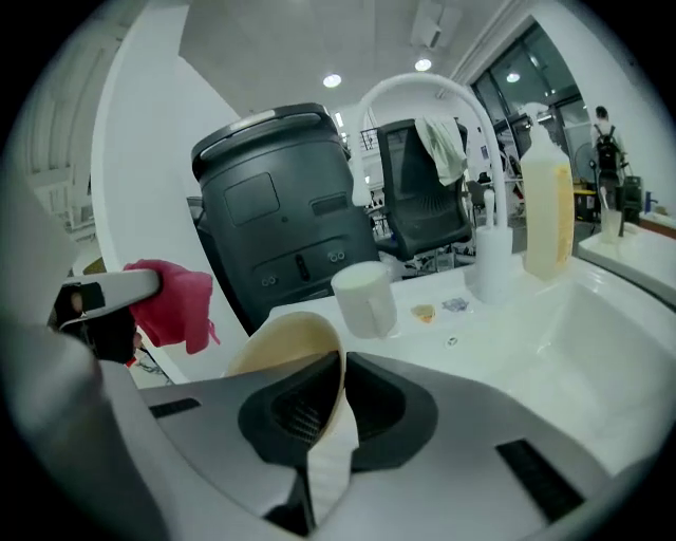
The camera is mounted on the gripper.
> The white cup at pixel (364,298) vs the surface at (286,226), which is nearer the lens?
the white cup at pixel (364,298)
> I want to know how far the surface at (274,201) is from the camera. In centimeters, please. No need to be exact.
43 centimeters
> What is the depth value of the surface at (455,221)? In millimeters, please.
742 millimeters
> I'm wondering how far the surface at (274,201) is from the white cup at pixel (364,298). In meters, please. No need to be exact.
0.41 meters
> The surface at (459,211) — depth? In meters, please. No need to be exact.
0.74 meters
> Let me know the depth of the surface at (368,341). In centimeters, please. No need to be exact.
23 centimeters
